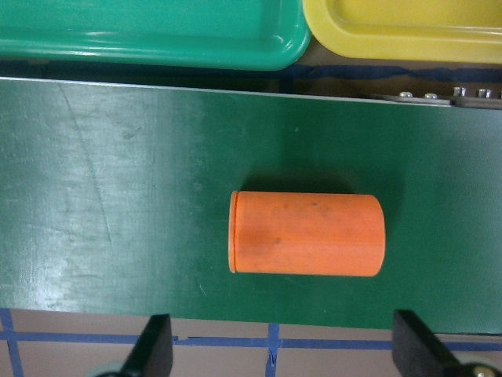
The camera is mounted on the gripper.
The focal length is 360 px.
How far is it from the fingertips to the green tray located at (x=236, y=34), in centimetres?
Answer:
It's 19.3 centimetres.
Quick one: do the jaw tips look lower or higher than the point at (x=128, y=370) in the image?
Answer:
In the image, the jaw tips appear higher than the point at (x=128, y=370).
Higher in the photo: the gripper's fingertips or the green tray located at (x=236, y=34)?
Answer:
In the photo, the green tray located at (x=236, y=34) appears higher than the gripper's fingertips.
